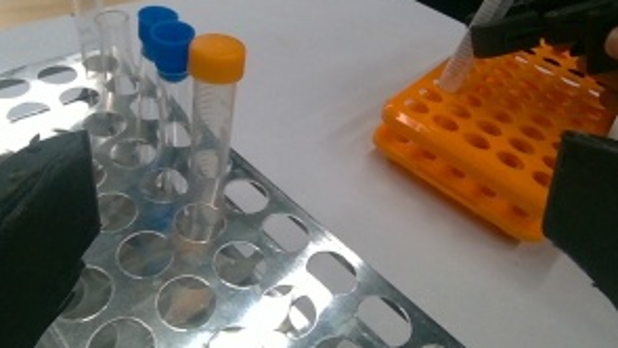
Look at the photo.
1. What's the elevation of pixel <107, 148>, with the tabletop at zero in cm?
Its height is 7.4cm.
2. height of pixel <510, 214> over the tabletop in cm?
It's 2.3cm up.
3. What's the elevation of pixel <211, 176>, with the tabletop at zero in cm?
It's 7.3cm up.
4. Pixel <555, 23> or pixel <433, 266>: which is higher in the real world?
Pixel <555, 23> is higher.
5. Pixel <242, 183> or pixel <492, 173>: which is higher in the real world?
It's pixel <242, 183>.
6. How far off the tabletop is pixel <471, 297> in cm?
It's 0.0cm up.
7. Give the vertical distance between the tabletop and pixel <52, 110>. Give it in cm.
It's 7.4cm up.
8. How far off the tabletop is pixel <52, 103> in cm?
Its height is 7.4cm.
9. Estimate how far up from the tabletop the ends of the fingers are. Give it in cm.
I'd estimate 14.0cm.
